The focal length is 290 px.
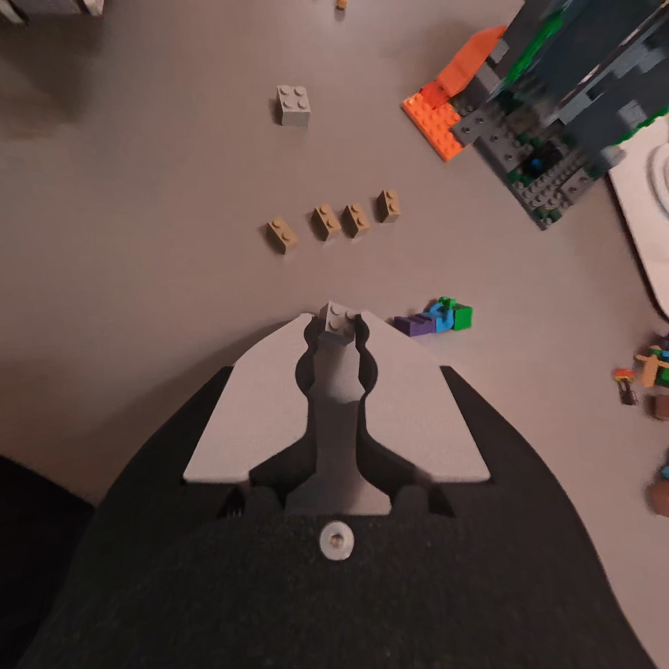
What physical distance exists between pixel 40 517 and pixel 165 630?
0.335 feet

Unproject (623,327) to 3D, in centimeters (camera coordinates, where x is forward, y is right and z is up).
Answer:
(21.1, 21.2, 0.5)

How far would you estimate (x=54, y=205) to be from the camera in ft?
0.436

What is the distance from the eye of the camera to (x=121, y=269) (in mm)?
135

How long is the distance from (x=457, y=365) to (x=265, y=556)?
150 millimetres

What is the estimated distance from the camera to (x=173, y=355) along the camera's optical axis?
5.27 inches

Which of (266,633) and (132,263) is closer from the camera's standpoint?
(266,633)

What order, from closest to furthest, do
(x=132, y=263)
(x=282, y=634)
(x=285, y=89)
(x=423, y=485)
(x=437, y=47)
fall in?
(x=282, y=634)
(x=423, y=485)
(x=132, y=263)
(x=285, y=89)
(x=437, y=47)

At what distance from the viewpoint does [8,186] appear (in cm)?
13.0

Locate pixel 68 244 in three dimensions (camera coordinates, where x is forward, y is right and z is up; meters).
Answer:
(0.132, -0.118, 0.040)

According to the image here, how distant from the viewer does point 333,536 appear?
0.168ft

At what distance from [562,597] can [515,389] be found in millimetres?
156

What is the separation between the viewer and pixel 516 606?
0.042m

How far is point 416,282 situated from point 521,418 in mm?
104

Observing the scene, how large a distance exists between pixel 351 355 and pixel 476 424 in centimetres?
8.6

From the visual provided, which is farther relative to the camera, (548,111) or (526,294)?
(548,111)

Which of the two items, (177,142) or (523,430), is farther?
(523,430)

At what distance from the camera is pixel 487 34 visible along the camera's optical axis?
0.177 meters

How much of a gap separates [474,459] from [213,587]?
56 mm

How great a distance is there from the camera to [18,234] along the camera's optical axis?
0.127 metres

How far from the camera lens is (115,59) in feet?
0.500

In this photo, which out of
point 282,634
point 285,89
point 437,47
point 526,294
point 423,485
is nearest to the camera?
point 282,634

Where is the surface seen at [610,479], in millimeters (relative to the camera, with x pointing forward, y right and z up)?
(182, 176, -93)
